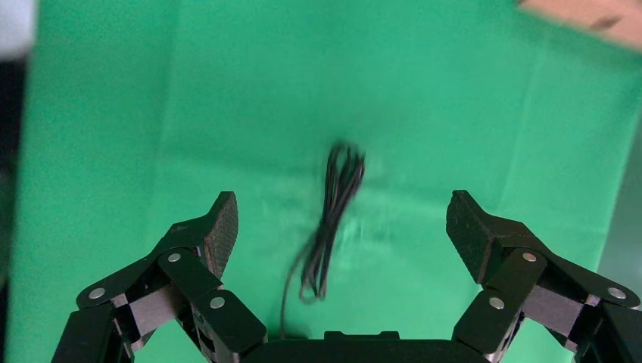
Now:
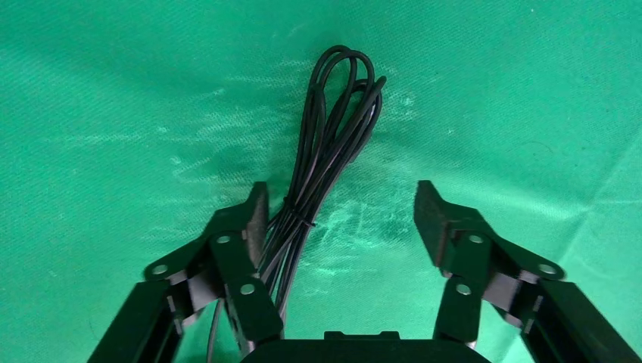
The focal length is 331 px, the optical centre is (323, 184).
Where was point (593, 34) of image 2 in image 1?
[464, 123]
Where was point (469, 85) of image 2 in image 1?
[403, 156]
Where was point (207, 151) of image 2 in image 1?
[270, 205]
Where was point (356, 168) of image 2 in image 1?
[349, 207]
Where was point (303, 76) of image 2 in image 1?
[316, 161]
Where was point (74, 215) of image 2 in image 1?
hidden
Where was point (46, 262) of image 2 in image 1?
hidden
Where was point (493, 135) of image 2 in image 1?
[423, 181]
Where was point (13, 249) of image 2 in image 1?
hidden
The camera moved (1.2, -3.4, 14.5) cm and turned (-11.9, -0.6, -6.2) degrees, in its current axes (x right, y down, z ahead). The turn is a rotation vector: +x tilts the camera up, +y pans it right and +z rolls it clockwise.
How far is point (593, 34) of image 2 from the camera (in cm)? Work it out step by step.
Match in image 1: (464, 123)
Lens distortion: small
Without the rotation = (464, 123) rotated by (11.9, 0.6, 6.2) degrees = (486, 65)
Shift in x = 486 - 593 = -107 px
Pixels from centre = 486 - 323 = 163 px
Depth = (focal length * move right - pixels from centre * move ahead) / shift = (331 * 1.2 - 163 * 14.5) / (-107) = (397.2 - 2363.5) / (-107) = -1966.3 / (-107) = 18.4 cm
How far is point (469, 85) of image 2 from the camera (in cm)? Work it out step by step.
Match in image 1: (403, 156)
Lens distortion: small
Without the rotation = (403, 156) rotated by (11.9, 0.6, 6.2) degrees = (416, 94)
Shift in x = 416 - 469 = -53 px
Pixels from centre = 416 - 323 = 93 px
Depth = (focal length * move right - pixels from centre * move ahead) / shift = (331 * 1.2 - 93 * 14.5) / (-53) = (397.2 - 1348.5) / (-53) = -951.3 / (-53) = 17.9 cm
